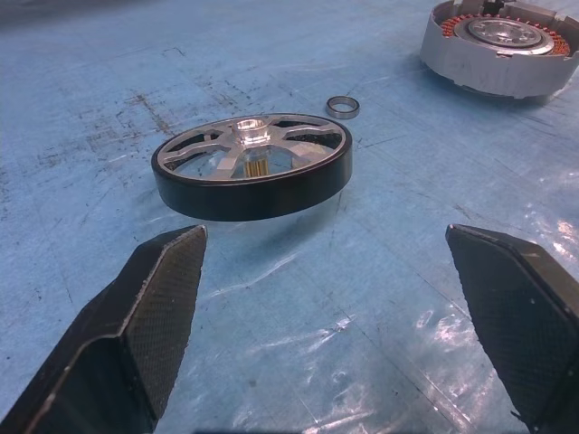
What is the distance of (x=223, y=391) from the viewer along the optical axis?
110 mm

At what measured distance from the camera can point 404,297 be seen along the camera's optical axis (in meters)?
0.13

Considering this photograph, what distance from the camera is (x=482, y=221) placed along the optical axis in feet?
0.52

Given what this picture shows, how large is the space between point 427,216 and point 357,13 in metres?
0.25

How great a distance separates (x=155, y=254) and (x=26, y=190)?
0.452 ft

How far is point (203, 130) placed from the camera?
0.569 feet

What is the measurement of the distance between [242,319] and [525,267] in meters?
0.09

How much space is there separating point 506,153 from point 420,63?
0.11 meters

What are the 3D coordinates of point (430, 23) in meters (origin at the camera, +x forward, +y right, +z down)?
(0.231, 0.092, -0.128)

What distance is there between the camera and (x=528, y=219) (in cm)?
15.9

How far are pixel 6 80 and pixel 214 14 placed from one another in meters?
0.18

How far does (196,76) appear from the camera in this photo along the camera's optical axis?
24.5 centimetres

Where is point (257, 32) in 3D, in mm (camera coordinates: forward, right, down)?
(297, -27, -157)

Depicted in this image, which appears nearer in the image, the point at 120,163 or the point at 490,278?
the point at 490,278

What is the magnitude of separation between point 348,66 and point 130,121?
154mm

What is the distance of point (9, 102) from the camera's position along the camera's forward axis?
8.80 inches

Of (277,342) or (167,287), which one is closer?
(167,287)

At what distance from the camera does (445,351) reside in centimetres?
11.9

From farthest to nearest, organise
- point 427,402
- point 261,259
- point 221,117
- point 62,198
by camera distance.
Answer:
point 221,117
point 62,198
point 261,259
point 427,402

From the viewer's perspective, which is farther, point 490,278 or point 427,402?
point 427,402

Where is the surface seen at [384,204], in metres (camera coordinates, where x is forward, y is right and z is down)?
(0.165, 0.043, -0.006)

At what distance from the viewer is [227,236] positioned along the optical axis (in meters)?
0.15

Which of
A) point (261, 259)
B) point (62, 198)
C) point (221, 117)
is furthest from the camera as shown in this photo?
point (221, 117)
